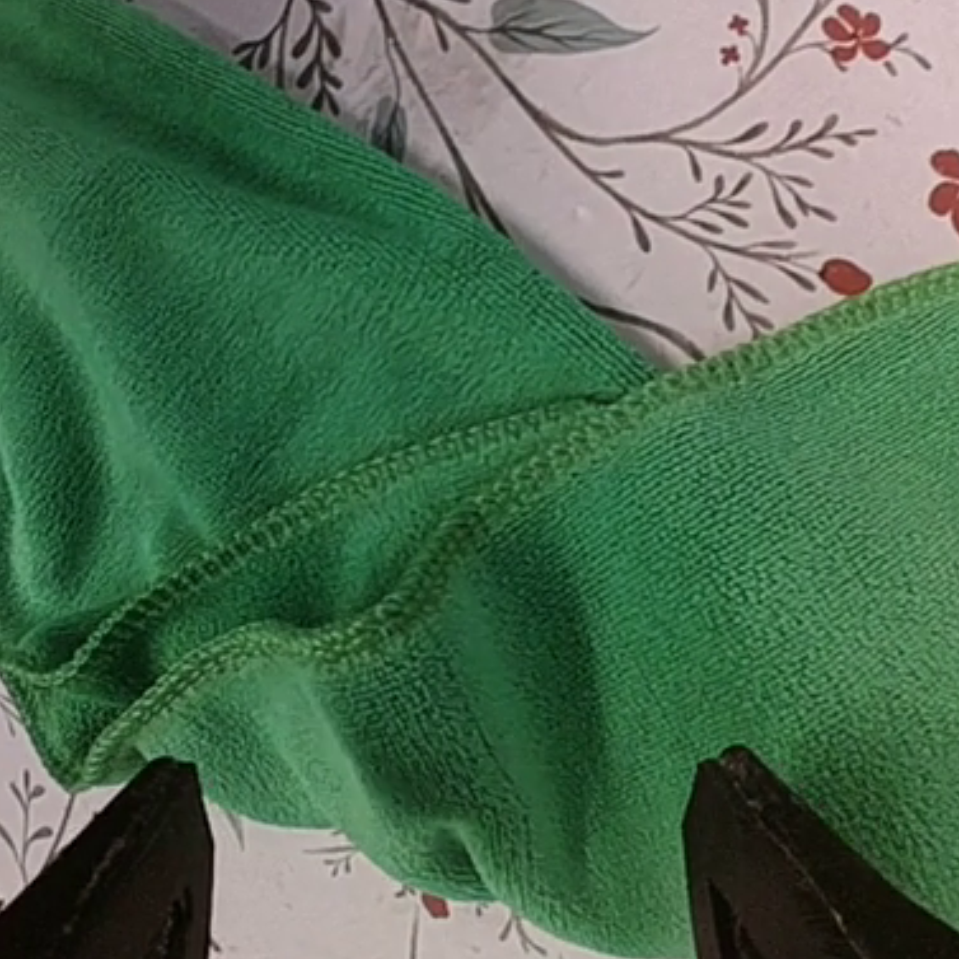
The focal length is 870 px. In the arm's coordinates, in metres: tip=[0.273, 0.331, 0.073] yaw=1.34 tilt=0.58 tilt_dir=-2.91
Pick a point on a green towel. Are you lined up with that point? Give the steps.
Green towel: at (339, 525)
Where the gripper would land: (496, 727)
Error right in the image ~ -0.033 m
Error up in the image ~ 0.027 m
Image right, in the arm's axes = (cos(yaw), sin(yaw)) = (cos(1.34), sin(1.34)) = (0.229, 0.973)
Image up, in the arm's axes = (-sin(yaw), cos(yaw)) = (-0.973, 0.229)
Move = error right * image right + error up * image up = -0.033 * (0.229, 0.973) + 0.027 * (-0.973, 0.229) = (-0.034, -0.026) m
Target = tip + move = (0.273, 0.331) + (-0.034, -0.026) = (0.239, 0.305) m
Distance to move = sqrt((-0.034)**2 + (-0.026)**2) = 0.043 m
Lined up (within 0.02 m)? 0.043 >= 0.02, so no
